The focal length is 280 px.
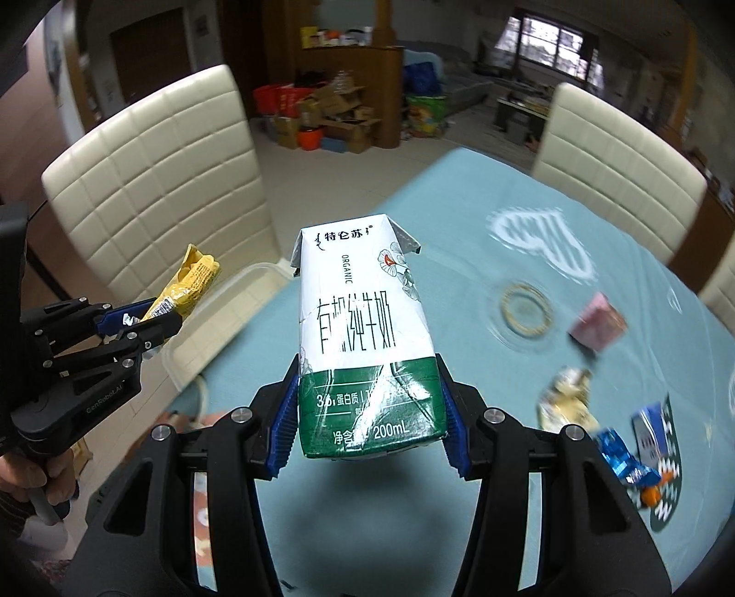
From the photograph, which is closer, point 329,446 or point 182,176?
point 329,446

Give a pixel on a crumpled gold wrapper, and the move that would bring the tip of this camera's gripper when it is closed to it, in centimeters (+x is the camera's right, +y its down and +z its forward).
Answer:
(567, 402), offset (16.2, 5.1, 4.6)

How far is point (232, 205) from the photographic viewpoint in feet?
1.67

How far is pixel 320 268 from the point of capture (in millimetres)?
112

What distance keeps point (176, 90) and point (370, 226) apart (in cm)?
48.5

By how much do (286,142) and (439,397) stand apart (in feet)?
8.29

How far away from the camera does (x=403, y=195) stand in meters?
0.37

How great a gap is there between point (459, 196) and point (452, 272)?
148 millimetres

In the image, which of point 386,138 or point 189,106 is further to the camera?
point 386,138

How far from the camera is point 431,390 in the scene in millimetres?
87

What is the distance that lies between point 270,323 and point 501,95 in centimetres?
475.2

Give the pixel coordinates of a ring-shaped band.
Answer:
(526, 310)

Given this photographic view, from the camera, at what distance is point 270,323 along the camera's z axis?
0.25m

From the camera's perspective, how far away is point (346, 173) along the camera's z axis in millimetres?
1834

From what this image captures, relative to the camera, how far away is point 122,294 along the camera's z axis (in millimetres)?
382

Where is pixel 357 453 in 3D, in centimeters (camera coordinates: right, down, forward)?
(-0.3, 5.0, 7.9)

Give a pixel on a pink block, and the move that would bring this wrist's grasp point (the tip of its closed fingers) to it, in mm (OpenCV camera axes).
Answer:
(600,326), offset (209, -8, 60)

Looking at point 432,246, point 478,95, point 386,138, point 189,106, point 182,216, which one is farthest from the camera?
point 478,95

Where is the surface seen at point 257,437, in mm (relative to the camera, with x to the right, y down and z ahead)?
(-31, 40, 69)

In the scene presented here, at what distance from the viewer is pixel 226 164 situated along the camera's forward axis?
447 millimetres
